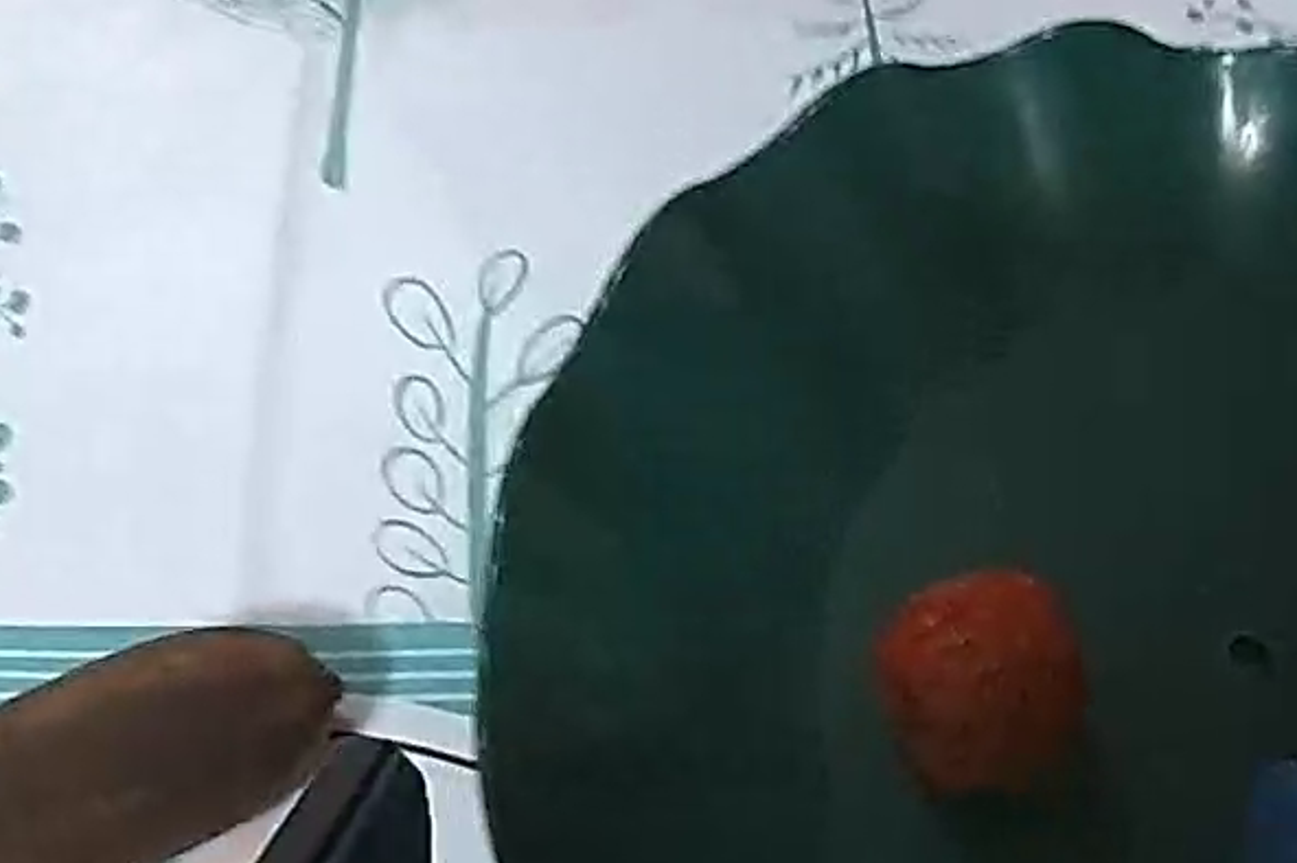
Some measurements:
1. Reading the image from its left edge, does the small red lychee at x=980, y=682 come later than the dark elongated fruit at x=20, y=837? Format: JSON
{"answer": "yes"}
2. Trimming the image upward from its lower edge, which of the small red lychee at x=980, y=682 or the dark elongated fruit at x=20, y=837 is the first to be trimmed off? Format: JSON
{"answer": "the dark elongated fruit"}
3. Which of the dark elongated fruit at x=20, y=837 or the small red lychee at x=980, y=682 could be slid left, as the camera sees it, without getting any closer to the other? Format: JSON
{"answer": "the dark elongated fruit"}
